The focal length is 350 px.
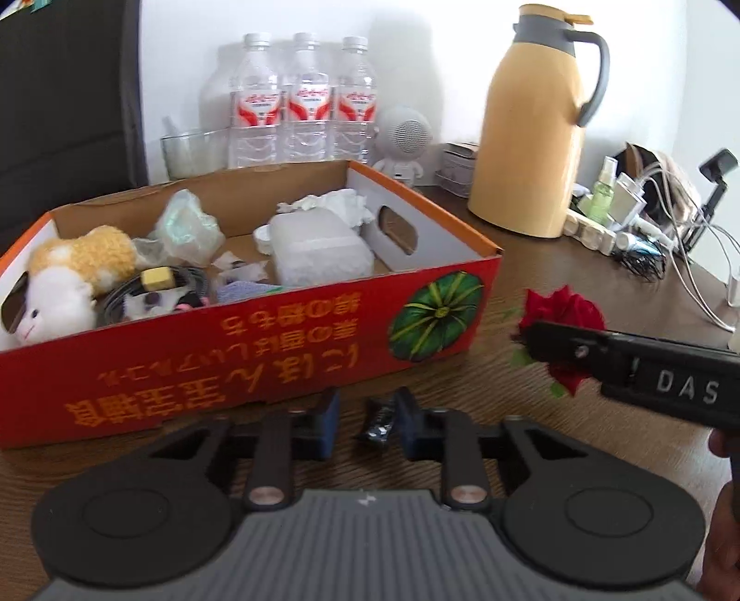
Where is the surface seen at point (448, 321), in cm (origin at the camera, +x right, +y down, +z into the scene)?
(4.5, 0.5, 19.2)

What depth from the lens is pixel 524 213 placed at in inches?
15.47

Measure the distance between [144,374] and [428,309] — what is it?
0.14 m

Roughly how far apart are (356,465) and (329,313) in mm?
71

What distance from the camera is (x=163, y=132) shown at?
343 mm

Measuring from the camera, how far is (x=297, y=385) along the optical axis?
0.17 m

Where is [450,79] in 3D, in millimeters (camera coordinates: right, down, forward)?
(133, -380, 463)

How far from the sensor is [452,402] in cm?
18.4

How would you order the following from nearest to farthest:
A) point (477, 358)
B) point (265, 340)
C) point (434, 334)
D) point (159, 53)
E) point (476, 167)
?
1. point (265, 340)
2. point (434, 334)
3. point (477, 358)
4. point (159, 53)
5. point (476, 167)

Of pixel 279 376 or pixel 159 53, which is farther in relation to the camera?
pixel 159 53

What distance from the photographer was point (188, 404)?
0.15m

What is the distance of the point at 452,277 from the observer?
17.1 centimetres

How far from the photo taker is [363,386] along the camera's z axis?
189 millimetres

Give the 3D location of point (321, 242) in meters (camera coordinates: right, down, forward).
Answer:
(-0.035, -0.050, 0.244)

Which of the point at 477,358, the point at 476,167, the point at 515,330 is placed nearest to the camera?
the point at 477,358

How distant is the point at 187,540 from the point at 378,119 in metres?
0.49

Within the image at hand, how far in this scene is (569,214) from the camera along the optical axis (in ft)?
1.39

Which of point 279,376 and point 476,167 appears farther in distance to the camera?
point 476,167

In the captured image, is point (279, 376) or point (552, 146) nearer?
point (279, 376)

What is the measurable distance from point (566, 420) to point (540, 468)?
0.459 feet

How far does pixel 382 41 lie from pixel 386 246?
0.35 m

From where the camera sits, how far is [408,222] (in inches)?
10.40

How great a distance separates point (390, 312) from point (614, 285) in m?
0.32
